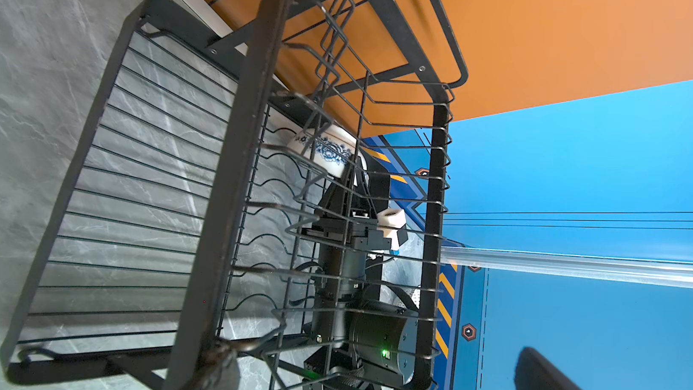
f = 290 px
Compute the distance along the gripper's forward axis from the finger tips to the rack at (175, 276). -> 18.0 cm
How far is the rack at (175, 276) displaced sideways from the gripper fingers? -> 21.4 cm left
